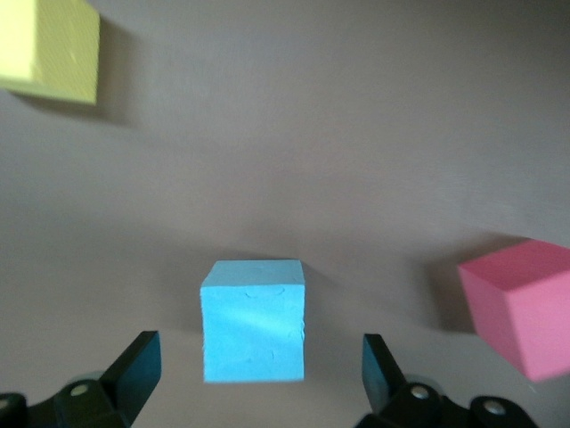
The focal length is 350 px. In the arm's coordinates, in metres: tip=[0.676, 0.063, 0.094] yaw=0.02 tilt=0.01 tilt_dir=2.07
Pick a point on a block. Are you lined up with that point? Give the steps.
Block: at (254, 321)
Going straight down, the gripper lands at: (268, 312)
Error right in the picture: about -0.008 m
Error up in the picture: about -0.005 m
Picture right, in the arm's axes = (cos(yaw), sin(yaw)) = (cos(0.02), sin(0.02)) = (1.000, 0.020)
Picture up, in the arm's axes = (-sin(yaw), cos(yaw)) = (-0.020, 1.000)
Move = error right * picture right + error up * picture up = -0.008 * (1.000, 0.020) + (-0.005) * (-0.020, 1.000) = (-0.008, -0.005) m
Target = tip + move = (0.676, 0.063) + (-0.008, -0.005) = (0.668, 0.058) m
Distance to move = sqrt((-0.008)^2 + (-0.005)^2) = 0.009 m
Lined up (within 0.02 m)? 0.009 < 0.02, so yes
